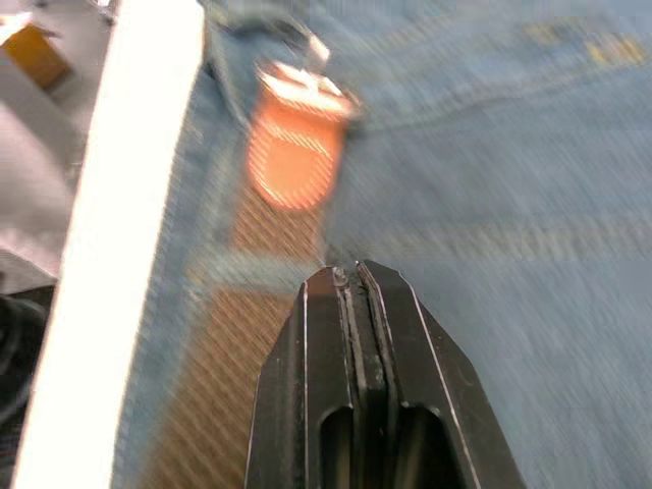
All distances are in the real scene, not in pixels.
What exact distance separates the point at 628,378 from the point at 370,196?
0.081m

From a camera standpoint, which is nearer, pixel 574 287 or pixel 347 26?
pixel 574 287

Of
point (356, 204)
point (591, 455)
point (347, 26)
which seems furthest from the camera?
point (347, 26)

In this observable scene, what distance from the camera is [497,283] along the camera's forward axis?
0.108 metres

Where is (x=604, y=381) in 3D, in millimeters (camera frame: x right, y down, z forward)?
(66, 33, 92)

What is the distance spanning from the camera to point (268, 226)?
0.126m

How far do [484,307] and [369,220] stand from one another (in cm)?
4.1

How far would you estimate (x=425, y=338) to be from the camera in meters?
0.063

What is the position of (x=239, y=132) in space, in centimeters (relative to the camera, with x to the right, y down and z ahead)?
(-3.1, -3.9, 14.3)

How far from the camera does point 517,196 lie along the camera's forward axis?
12.1 centimetres

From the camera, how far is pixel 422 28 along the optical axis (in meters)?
0.173

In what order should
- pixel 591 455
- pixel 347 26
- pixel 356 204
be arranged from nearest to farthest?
1. pixel 591 455
2. pixel 356 204
3. pixel 347 26

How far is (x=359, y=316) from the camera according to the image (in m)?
0.068

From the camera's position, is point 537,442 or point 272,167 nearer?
point 537,442

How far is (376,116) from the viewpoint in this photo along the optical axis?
5.67 inches

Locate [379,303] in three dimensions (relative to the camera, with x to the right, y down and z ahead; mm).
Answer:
(9, 11, 69)

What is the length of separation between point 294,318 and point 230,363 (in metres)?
0.045

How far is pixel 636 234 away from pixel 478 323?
5.1 centimetres

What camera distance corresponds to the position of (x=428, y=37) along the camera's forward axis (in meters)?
0.168

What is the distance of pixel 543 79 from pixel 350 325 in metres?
0.129

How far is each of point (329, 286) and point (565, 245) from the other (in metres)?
0.076

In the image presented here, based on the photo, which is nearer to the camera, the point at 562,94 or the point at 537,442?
the point at 537,442

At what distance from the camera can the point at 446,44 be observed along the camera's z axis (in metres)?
0.162
